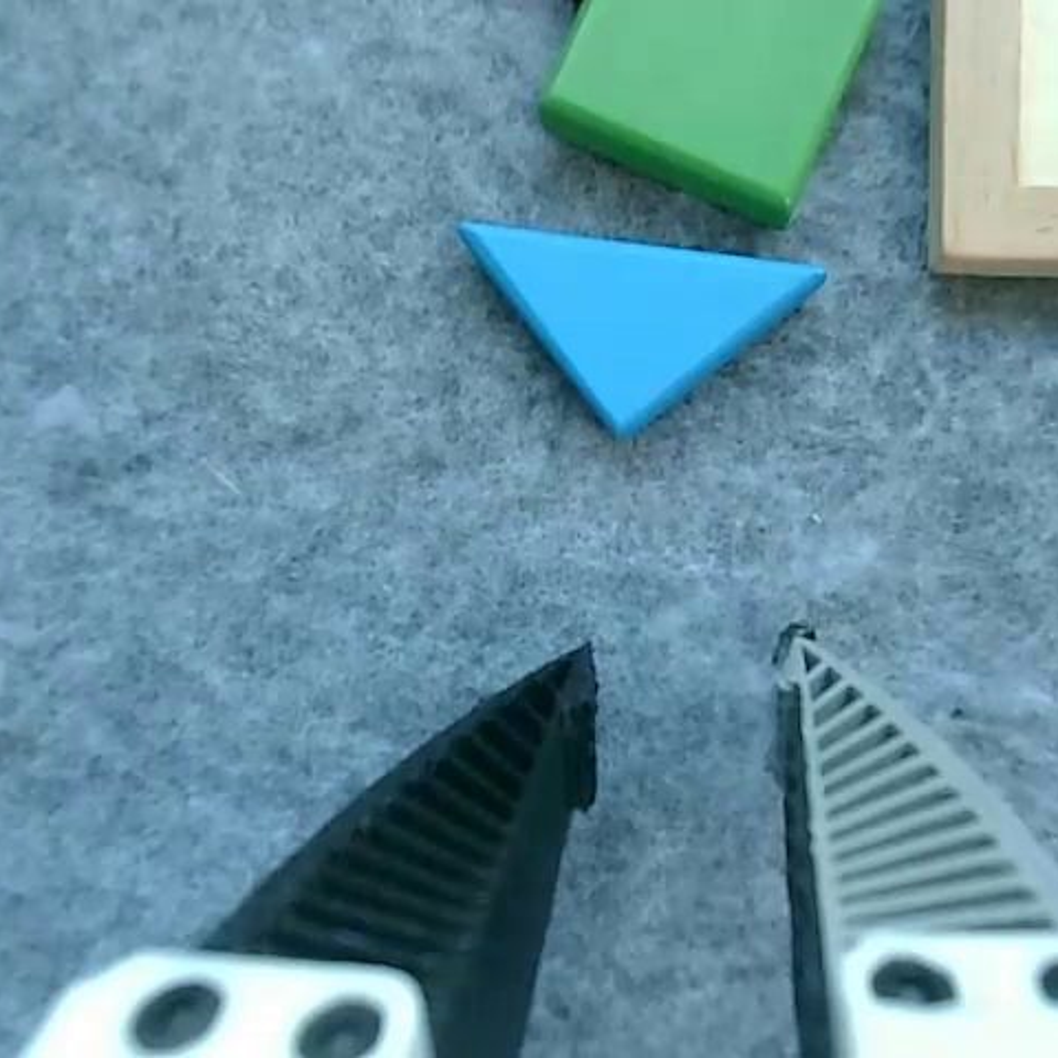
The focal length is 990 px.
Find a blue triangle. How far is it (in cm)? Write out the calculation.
Position in the image: (638, 309)
Opposite edges: (619, 435), (643, 243)
Size in the image = √((643 − 619)² + (435 − 243)²) = 193 px
Real size ≈ 2.4 cm
Depth = focal length × real size / size in the image = 990 × 2.4 / 193 = 12.3 cm
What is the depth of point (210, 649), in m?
0.127
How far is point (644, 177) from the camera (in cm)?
13.1
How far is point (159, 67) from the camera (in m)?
0.132
